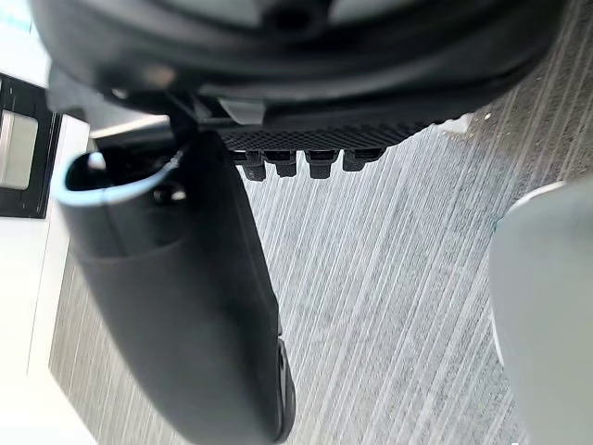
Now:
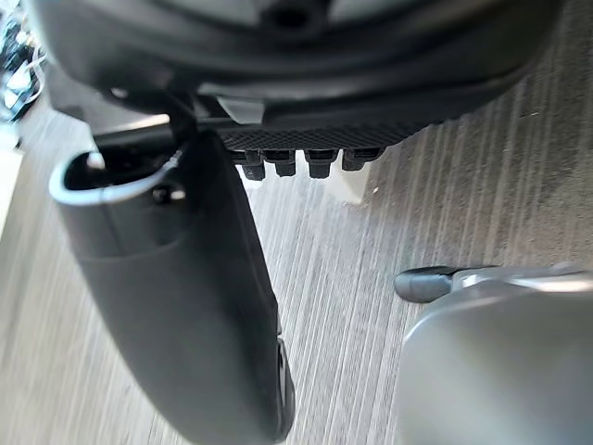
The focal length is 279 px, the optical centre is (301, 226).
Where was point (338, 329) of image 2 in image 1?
[418, 269]
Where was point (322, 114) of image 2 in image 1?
on the gripper
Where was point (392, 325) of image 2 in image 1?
[483, 269]
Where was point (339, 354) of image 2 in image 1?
[415, 292]
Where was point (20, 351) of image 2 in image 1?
hidden
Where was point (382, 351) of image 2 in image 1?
[467, 294]
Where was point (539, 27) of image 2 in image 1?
on the gripper
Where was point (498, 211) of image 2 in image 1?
out of view
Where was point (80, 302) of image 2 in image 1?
hidden
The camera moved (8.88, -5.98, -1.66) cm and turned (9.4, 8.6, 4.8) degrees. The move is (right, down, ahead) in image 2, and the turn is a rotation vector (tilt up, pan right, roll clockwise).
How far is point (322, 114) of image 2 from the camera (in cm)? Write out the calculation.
Same point in image 1: it moves with the camera, so can't triangulate
Depth: about 6.2 cm
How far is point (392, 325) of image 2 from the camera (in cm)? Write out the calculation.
Same point in image 1: (483, 269)
Lens distortion: small
Without the rotation = (483, 269) rotated by (-9.4, -8.6, -4.8) degrees = (438, 299)
Disparity in x = 438 - 392 = 46 px
Pixels from centre = 438 - 301 = 137 px
Depth = (focal length * move right - pixels from centre * move ahead) / disparity = (279 * 8.88 - 137 * (-1.66)) / 46 = (2477.52 - (-227.42)) / 46 = 2704.94 / 46 = 58.8 cm
